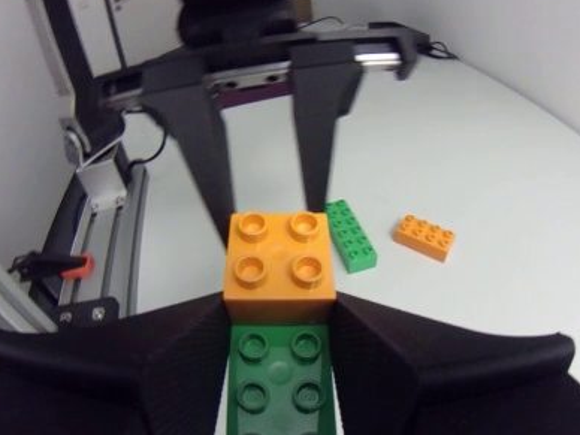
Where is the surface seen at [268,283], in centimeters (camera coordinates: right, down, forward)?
(-0.6, 1.9, 9.6)

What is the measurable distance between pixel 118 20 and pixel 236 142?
247.7cm

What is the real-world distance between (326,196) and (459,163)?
434 mm

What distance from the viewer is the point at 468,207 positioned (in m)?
0.41

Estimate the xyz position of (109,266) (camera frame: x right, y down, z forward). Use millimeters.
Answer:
(-197, 55, 333)

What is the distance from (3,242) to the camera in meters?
1.19

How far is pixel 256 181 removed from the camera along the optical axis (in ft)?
1.59

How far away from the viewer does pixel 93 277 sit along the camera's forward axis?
12.47 inches

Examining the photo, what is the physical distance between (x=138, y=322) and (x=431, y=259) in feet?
1.13

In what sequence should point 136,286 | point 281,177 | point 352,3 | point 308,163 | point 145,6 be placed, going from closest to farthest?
point 308,163 → point 136,286 → point 281,177 → point 352,3 → point 145,6

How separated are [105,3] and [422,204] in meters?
2.77

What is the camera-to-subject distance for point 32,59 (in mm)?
1435

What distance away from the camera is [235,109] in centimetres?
68.6

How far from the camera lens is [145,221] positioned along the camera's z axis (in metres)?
0.44

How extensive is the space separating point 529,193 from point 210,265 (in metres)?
0.46

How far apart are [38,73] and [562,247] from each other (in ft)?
7.93

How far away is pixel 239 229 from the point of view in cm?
10.7

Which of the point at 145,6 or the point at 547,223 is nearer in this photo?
the point at 547,223

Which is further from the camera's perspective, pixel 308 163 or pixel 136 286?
pixel 136 286

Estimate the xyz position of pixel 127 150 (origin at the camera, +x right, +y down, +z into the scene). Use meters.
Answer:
(-0.317, -0.130, 0.604)

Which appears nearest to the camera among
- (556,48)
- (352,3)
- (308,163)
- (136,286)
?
(308,163)

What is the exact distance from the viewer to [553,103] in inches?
23.55

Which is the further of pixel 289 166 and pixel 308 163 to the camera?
pixel 289 166
